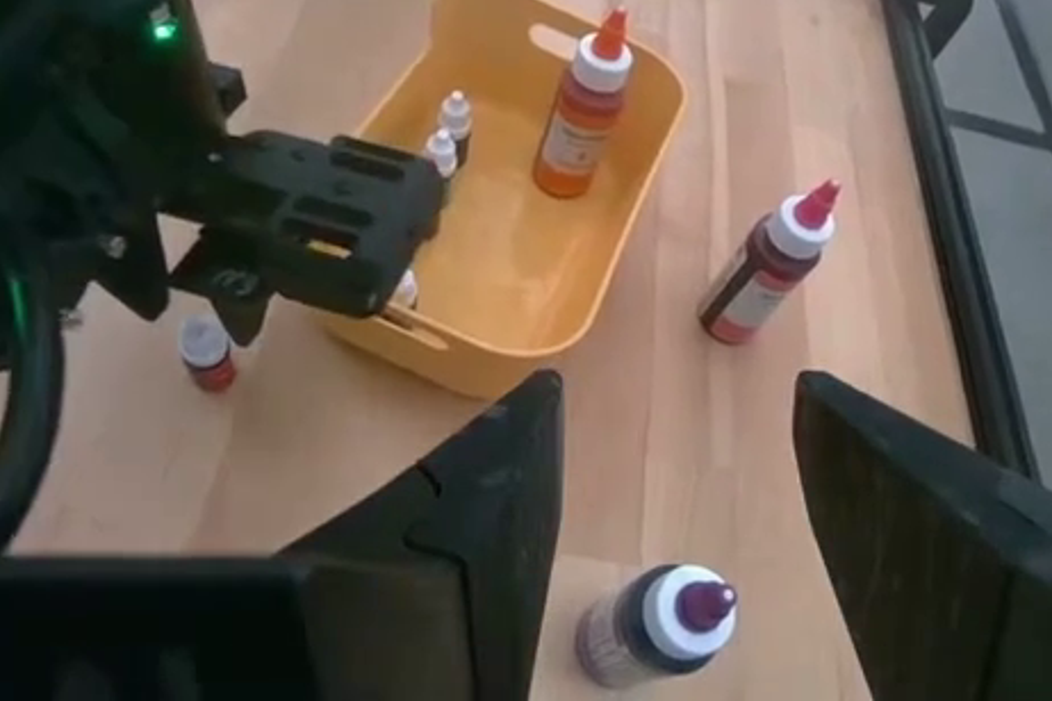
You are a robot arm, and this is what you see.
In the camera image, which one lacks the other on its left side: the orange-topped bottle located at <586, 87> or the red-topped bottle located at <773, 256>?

the orange-topped bottle

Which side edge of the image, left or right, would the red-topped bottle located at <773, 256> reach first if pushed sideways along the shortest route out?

right

